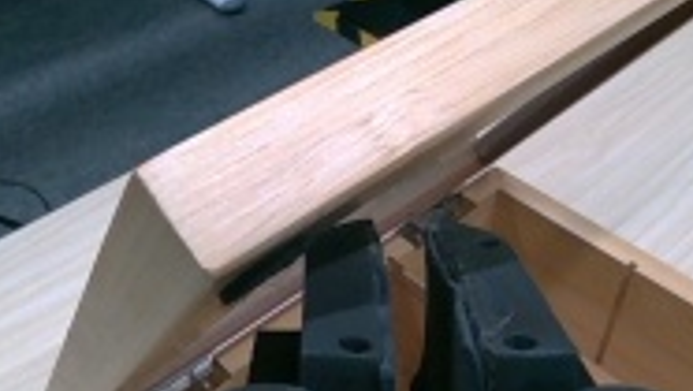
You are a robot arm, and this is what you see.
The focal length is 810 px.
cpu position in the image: Not in the image
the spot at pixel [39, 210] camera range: 143.3 centimeters
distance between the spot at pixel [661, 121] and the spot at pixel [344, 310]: 50.2 centimeters
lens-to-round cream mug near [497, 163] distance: Not in the image
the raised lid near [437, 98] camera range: 9.6 centimeters
